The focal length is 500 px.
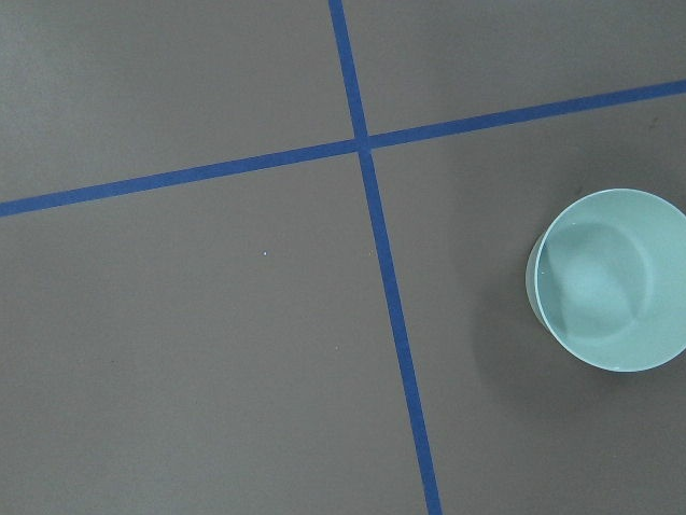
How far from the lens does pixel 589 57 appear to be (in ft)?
1.268

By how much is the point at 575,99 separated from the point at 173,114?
0.306m

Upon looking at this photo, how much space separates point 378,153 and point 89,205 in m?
0.218

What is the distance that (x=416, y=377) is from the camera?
1.227 ft

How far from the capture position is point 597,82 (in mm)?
386

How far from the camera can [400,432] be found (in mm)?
372

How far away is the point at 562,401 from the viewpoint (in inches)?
14.87

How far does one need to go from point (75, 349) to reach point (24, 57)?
0.221 metres

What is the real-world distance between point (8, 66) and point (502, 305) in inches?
16.18

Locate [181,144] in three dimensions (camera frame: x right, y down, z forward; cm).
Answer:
(-12.0, -8.4, 37.3)

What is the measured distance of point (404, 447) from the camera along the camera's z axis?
0.372 m

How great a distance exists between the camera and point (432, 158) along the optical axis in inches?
14.95

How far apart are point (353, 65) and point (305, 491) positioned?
0.321 metres

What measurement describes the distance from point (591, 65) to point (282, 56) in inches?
9.38

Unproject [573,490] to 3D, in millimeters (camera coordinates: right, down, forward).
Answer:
(174, 176, 375)

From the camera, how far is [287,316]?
37.2 centimetres

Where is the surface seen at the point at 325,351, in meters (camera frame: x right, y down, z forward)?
(-0.013, 0.070, 0.372)

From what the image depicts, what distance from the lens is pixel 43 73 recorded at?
1.218 ft
